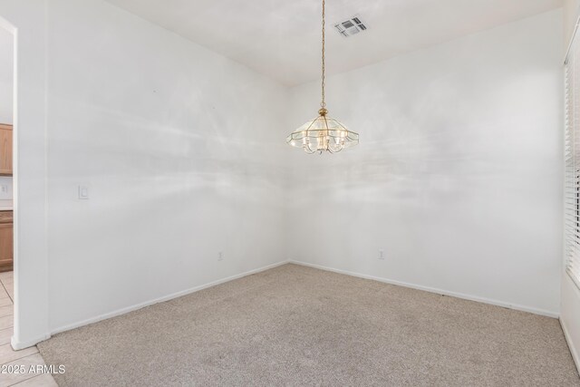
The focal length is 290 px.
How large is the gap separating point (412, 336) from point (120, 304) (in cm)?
264

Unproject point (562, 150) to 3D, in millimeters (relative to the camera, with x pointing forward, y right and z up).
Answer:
(2729, 2562, 401)

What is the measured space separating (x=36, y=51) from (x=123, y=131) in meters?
0.83

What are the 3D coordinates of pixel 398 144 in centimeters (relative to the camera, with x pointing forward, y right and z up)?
(368, 137, 62)

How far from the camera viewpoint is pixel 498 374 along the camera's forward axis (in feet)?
6.18

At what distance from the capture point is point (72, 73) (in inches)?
96.8

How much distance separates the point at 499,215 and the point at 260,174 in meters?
2.96

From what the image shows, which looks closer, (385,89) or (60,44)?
(60,44)

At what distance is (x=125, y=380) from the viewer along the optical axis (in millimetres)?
1803

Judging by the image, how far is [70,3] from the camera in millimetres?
2445

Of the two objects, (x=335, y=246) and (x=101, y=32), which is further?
(x=335, y=246)

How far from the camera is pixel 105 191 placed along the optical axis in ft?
8.72

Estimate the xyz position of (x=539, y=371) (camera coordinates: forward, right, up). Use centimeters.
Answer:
(193, 166, -118)

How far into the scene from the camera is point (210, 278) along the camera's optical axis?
360 cm

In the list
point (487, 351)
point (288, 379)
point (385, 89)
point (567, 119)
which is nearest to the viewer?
point (288, 379)

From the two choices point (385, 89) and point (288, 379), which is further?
point (385, 89)

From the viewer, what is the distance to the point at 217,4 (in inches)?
106

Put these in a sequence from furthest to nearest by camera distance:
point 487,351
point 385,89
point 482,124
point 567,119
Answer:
1. point 385,89
2. point 482,124
3. point 567,119
4. point 487,351

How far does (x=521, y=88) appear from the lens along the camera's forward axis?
291 cm

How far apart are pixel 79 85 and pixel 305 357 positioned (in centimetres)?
288

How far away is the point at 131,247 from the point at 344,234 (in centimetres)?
269

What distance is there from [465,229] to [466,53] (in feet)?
6.44

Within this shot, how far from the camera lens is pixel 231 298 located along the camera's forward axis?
317 cm
